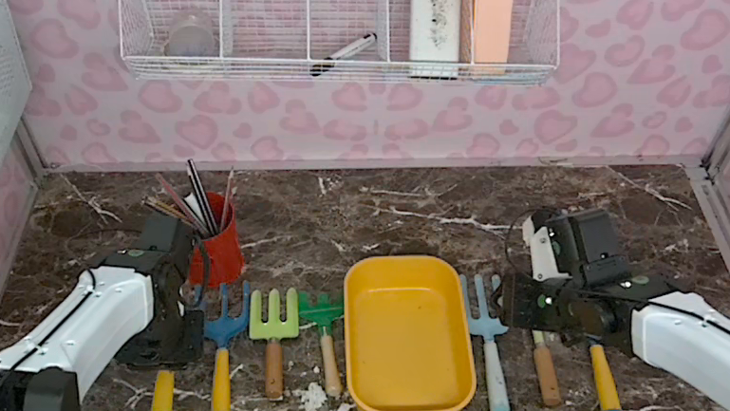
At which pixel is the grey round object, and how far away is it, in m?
(190, 38), 0.990 m
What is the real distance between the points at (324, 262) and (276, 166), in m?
0.223
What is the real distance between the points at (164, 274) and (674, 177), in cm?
92.0
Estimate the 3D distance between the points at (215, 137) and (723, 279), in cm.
84.7
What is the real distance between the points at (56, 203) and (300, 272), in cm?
44.0
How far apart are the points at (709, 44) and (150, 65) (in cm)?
84.9
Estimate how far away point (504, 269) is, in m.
1.095
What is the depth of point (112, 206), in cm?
119.2
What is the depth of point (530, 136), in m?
1.244
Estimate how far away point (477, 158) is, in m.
1.267
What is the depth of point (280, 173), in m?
1.242
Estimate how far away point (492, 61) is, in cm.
90.5
